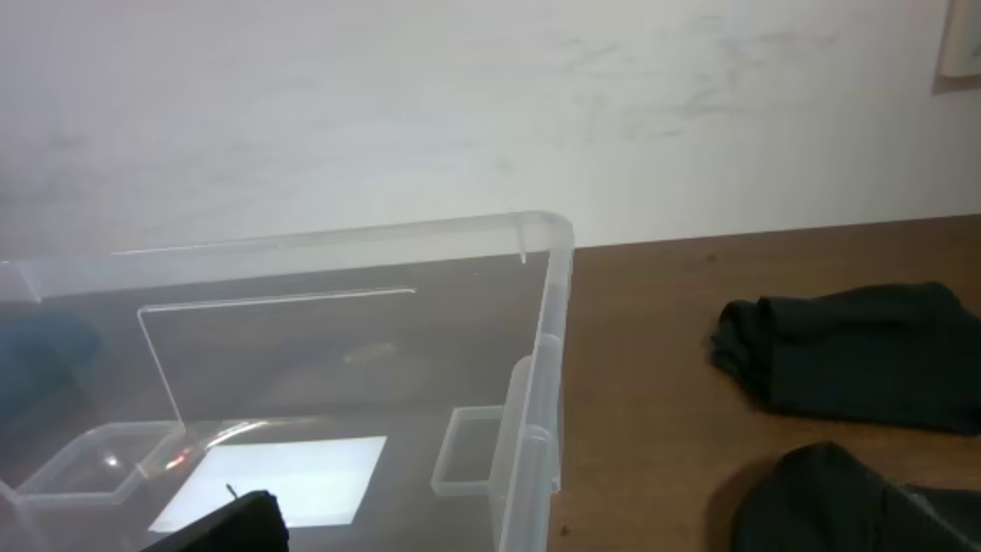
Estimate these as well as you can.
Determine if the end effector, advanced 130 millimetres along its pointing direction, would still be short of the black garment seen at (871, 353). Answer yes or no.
yes
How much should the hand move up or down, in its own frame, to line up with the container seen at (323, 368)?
122 millimetres down
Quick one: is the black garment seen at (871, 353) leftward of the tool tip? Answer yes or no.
no
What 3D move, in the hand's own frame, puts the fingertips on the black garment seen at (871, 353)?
199 millimetres to the right / 100 millimetres down / 244 millimetres forward
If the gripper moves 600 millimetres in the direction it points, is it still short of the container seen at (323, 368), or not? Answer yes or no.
no
